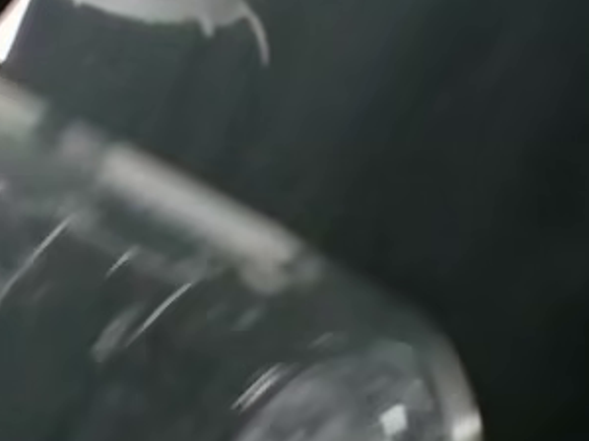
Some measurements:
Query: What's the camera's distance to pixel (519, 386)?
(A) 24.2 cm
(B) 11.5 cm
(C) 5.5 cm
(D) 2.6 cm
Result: B
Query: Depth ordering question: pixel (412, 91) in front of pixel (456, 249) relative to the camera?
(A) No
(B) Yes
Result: A
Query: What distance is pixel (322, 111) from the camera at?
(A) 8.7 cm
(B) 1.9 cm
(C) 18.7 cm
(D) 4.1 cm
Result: C
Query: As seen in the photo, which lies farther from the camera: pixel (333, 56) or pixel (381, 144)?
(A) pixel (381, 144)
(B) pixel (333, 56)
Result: B
